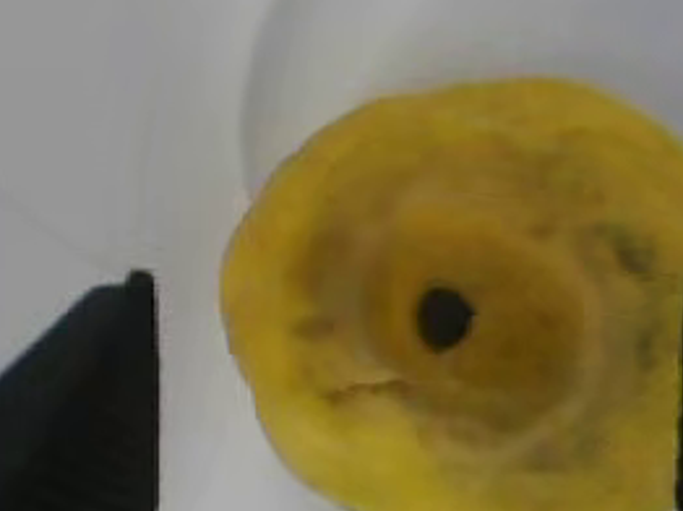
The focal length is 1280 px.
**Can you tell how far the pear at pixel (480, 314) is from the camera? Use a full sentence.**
The pear at pixel (480, 314) has a depth from the camera of 15.3 cm.

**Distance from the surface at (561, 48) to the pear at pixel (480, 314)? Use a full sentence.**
From the pear at pixel (480, 314) to the surface at (561, 48) it is 7.7 cm.

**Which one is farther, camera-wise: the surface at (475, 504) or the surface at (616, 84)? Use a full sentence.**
Between the surface at (475, 504) and the surface at (616, 84), the object deeper in the scene is the surface at (616, 84).

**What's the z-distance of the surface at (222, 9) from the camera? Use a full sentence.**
The distance between the lens and the surface at (222, 9) is 20.9 cm.

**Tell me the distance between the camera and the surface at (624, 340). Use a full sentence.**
By my estimate, the surface at (624, 340) is 15.5 cm from the camera.

